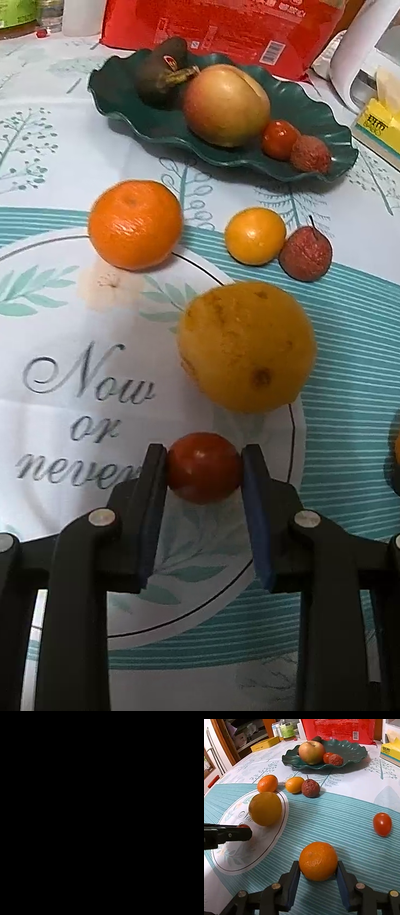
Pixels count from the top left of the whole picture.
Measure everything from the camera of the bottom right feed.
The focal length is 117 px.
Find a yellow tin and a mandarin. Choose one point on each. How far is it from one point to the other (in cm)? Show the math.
Yellow tin: at (264, 745), depth ≈ 48.6 cm
Mandarin: at (318, 860), depth ≈ 10.1 cm
Offset across the image ≈ 62.7 cm
Depth offset = 48.6 - 10.1 = 38.5 cm
Distance = sqrt(offset across the image^2 + depth offset^2) = sqrt(62.7^2 + 38.5^2) = 73.6 cm
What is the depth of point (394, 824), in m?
0.146
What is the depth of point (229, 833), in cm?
11.2
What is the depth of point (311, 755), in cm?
22.1
